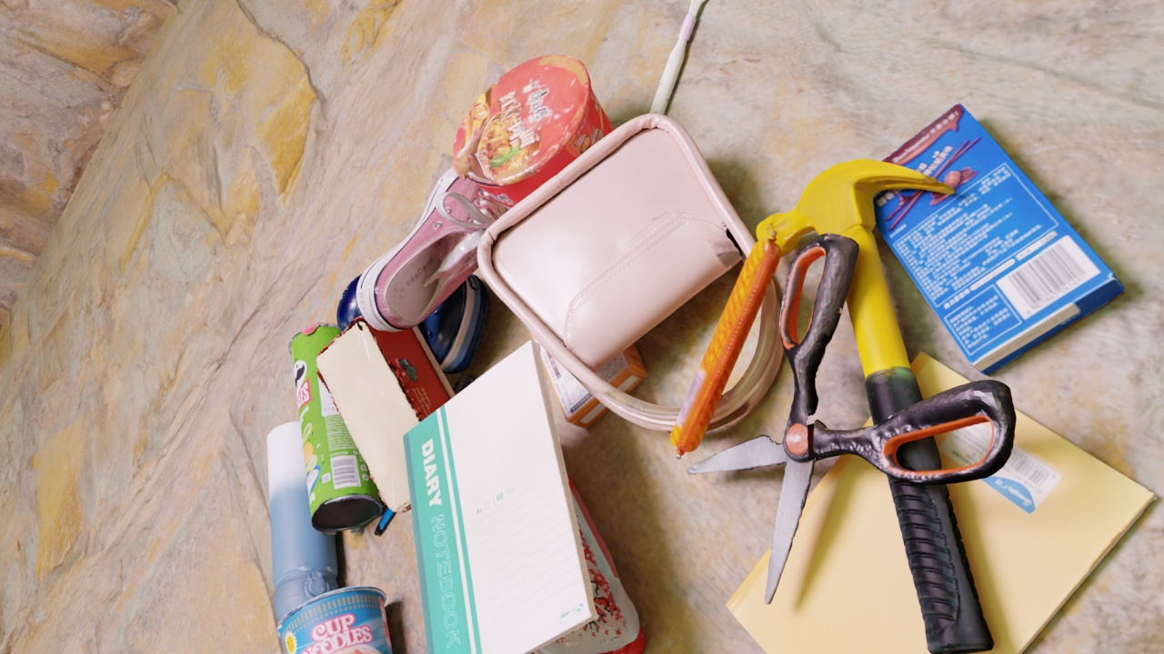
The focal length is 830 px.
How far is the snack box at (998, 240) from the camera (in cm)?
50.4
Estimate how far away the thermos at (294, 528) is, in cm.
86.6
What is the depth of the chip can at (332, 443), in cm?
88.3
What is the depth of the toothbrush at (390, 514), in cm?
80.9
